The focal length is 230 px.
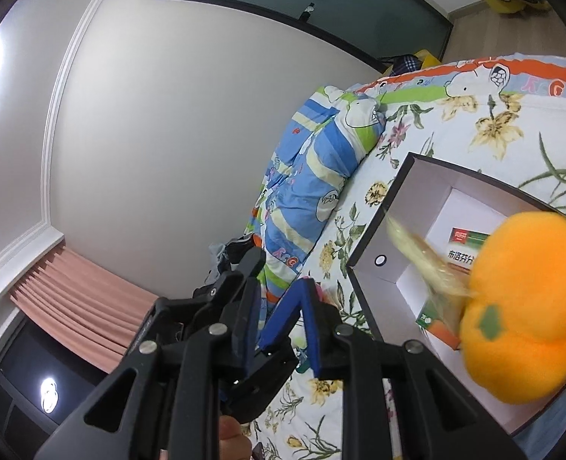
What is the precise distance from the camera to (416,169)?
29.1 cm

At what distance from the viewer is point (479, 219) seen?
239 millimetres

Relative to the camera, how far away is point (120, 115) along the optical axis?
1.13m

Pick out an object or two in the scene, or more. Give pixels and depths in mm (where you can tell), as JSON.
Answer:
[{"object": "packet", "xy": [465, 244], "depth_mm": 235}, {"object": "pumpkin", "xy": [526, 304]}, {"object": "box", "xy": [370, 240], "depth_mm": 341}, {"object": "blurred pack", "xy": [423, 259]}]

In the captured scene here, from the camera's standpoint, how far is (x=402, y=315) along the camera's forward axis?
29.1cm

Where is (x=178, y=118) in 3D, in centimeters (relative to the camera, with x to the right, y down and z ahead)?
(-63.6, -67.7, 119.6)

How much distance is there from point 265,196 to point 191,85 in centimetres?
82.9

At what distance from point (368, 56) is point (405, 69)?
0.40m

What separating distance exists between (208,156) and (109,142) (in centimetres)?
78.8

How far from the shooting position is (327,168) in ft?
2.16

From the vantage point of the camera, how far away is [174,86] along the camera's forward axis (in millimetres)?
1099

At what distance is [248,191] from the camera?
142.2cm

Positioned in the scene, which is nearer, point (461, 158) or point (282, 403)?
point (461, 158)

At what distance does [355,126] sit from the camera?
23.95 inches

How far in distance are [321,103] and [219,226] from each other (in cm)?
100.3

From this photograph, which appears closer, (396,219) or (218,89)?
(396,219)

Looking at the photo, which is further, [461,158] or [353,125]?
[353,125]

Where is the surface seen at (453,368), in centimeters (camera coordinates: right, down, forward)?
(21.5, 17.6, 19.3)
